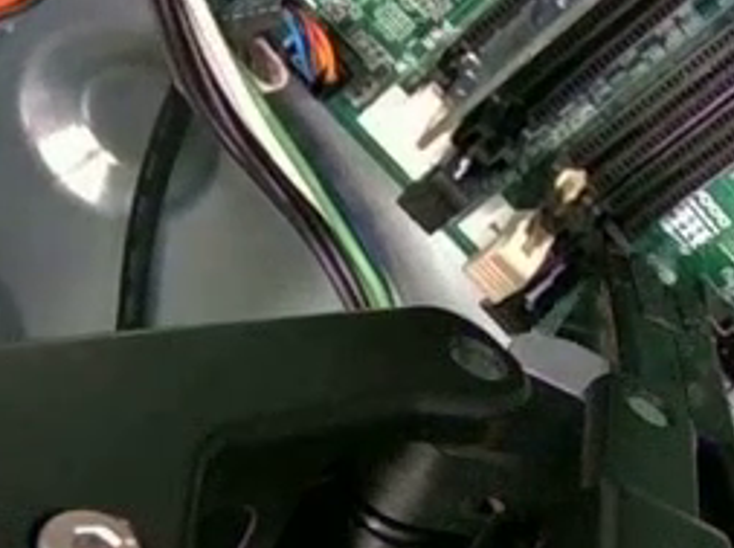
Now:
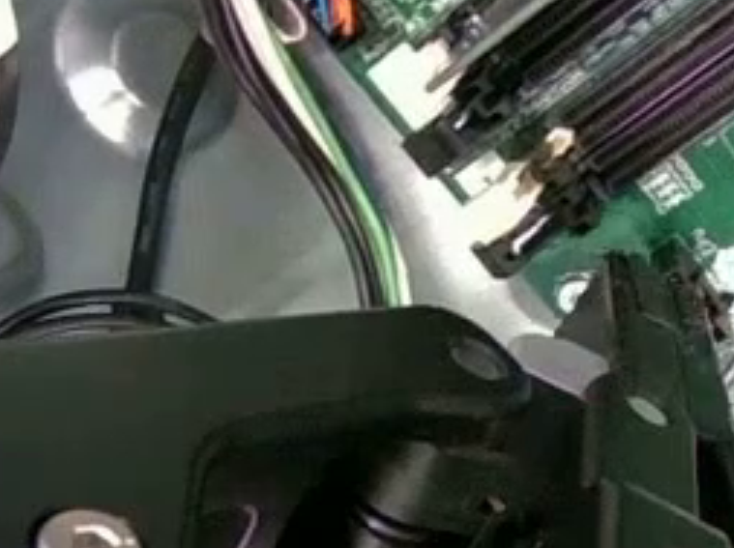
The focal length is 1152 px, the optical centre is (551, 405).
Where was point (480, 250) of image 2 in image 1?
[490, 307]
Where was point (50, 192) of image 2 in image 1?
[27, 261]
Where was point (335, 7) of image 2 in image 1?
[315, 53]
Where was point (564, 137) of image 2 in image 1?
[575, 179]
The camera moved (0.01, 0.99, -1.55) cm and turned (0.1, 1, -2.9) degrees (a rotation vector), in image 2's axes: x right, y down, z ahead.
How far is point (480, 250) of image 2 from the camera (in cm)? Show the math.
In image 1: (490, 307)
Lens distortion: small
Corrected for the turn = (490, 307) rotated by (-0.1, -1, 2.9) degrees = (475, 305)
Disparity in y = 305 - 250 = 55 px
Pixels from centre = 305 - 405 = -100 px
Depth = (focal length * move down - pixels from centre * move ahead) / disparity = (1152 * 0.99 - (-100) * (-1.55)) / 55 = (1140.48 - 155) / 55 = 985.48 / 55 = 17.9 cm
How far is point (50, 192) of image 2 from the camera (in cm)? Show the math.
In image 1: (27, 261)
Lens distortion: small
Corrected for the turn = (27, 261) rotated by (-0.1, -1, 2.9) degrees = (11, 235)
Disparity in y = 235 - 192 = 43 px
Pixels from centre = 235 - 405 = -170 px
Depth = (focal length * move down - pixels from centre * move ahead) / disparity = (1152 * 0.99 - (-170) * (-1.55)) / 43 = (1140.48 - 263.5) / 43 = 876.98 / 43 = 20.4 cm
